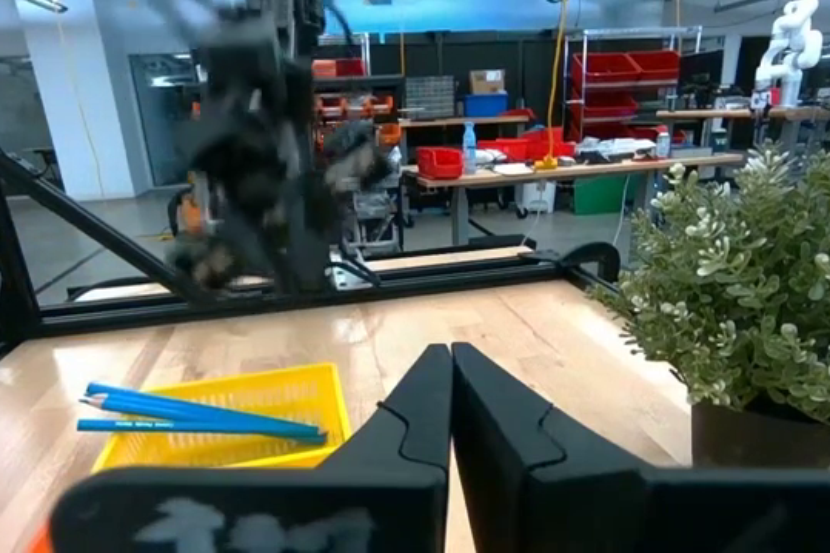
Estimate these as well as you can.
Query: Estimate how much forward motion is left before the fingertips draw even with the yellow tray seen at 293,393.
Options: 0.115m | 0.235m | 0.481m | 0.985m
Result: 0.235m
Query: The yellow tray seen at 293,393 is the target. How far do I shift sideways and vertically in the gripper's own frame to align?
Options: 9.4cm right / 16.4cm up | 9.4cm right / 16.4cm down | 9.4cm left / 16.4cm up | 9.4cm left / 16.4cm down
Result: 9.4cm left / 16.4cm down
